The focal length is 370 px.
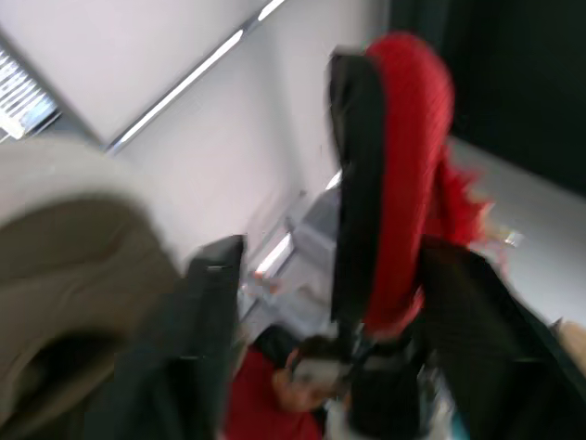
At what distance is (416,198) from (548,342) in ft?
0.123

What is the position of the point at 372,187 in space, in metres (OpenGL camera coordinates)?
(0.019, 0.008, -0.087)

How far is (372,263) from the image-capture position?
3.64 inches

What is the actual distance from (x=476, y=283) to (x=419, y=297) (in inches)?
1.04

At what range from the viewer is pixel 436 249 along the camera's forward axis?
89mm

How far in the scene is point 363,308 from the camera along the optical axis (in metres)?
0.100

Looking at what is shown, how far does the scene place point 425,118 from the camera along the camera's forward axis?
0.269 feet

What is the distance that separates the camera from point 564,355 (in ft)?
0.205

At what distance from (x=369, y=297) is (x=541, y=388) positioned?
42mm

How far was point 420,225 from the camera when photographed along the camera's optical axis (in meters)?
0.088

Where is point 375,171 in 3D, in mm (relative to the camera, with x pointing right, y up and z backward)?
(19, 12, -86)

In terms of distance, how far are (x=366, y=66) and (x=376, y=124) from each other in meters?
0.016

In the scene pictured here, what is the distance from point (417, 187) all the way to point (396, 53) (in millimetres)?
33

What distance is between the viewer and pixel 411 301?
96 millimetres

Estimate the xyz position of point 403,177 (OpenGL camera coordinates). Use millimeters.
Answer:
(26, 10, -84)

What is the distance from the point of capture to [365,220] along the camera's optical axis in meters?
0.090

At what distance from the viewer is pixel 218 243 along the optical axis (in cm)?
9.5
